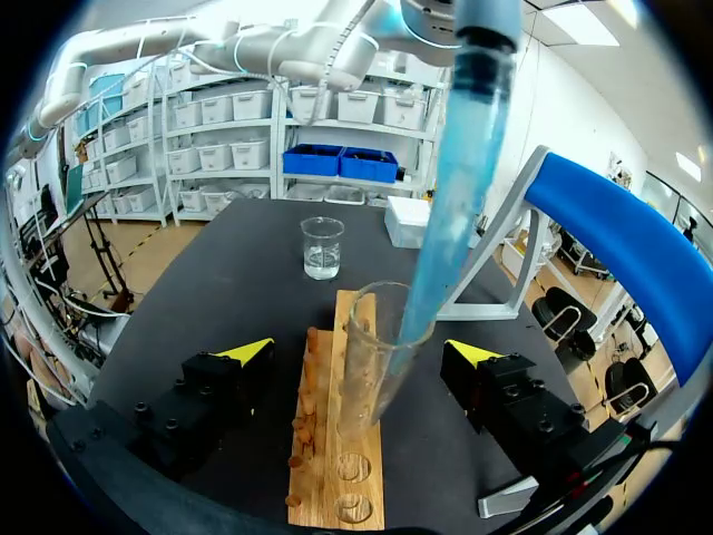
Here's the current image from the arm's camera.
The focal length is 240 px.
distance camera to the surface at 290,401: 0.21m
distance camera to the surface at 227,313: 0.29m
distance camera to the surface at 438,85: 1.26m
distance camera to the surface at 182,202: 1.95m
